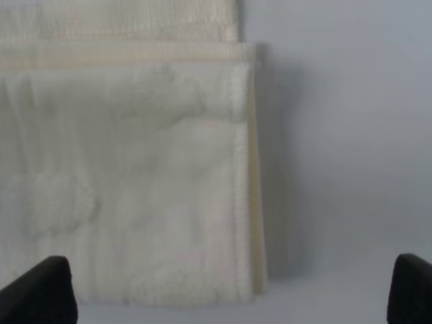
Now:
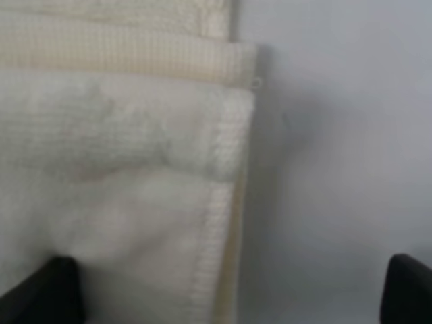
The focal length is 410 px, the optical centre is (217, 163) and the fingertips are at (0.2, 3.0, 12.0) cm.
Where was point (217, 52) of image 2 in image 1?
[231, 48]
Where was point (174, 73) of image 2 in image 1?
[206, 60]
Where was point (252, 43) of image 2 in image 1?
[253, 41]
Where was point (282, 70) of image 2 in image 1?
[276, 56]
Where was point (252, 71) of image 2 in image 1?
[254, 57]
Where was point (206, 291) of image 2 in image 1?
[241, 200]
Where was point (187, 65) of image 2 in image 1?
[214, 56]
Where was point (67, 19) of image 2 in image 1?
[147, 41]
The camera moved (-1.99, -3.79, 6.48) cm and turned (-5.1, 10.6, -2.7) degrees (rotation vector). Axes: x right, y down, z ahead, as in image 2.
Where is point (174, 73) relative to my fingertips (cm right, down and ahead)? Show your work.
Match in image 1: (206, 60)
Lens distortion: small
Without the rotation = (206, 60) rotated by (5.1, -10.6, 2.7) degrees = (133, 15)
Disparity in y = 15 - 73 = -58 px
Pixels from centre = 15 - 163 = -148 px
Depth = (focal length * move down - pixels from centre * move ahead) / disparity = (410 * (-3.79) - (-148) * 6.48) / (-58) = (-1553.9 - (-959.04)) / (-58) = -594.86 / (-58) = 10.3 cm
Right of the camera = (x - centre x) * depth / focal length = (174 - 217) * 10.3 / 410 = -1.1 cm
Down from the camera = (y - centre y) * depth / focal length = (73 - 163) * 10.3 / 410 = -2.3 cm
From the fingertips = (right, down, depth) - fingertips = (-1.1, -2.3, 10.3) - (0.2, 3.0, 12.0) = (-1.3, -5.3, -1.7) cm
Between the fingers? no
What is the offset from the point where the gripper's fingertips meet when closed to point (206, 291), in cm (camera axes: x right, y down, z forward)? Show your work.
Match in image 1: (241, 200)
Lens distortion: small
Without the rotation = (241, 200) rotated by (5.1, -10.6, 2.7) degrees = (164, 163)
Disparity in y = 163 - 291 = -128 px
Pixels from centre = 163 - 163 = 0 px
Depth = (focal length * move down - pixels from centre * move ahead) / disparity = (410 * (-3.79) - 0 * 6.48) / (-128) = (-1553.9 - 0) / (-128) = -1553.9 / (-128) = 12.1 cm
Right of the camera = (x - centre x) * depth / focal length = (206 - 217) * 12.1 / 410 = -0.3 cm
Down from the camera = (y - centre y) * depth / focal length = (291 - 163) * 12.1 / 410 = 3.8 cm
From the fingertips = (right, down, depth) - fingertips = (-0.3, 3.8, 12.1) - (0.2, 3.0, 12.0) = (-0.5, 0.8, 0.1) cm
Between the fingers? yes
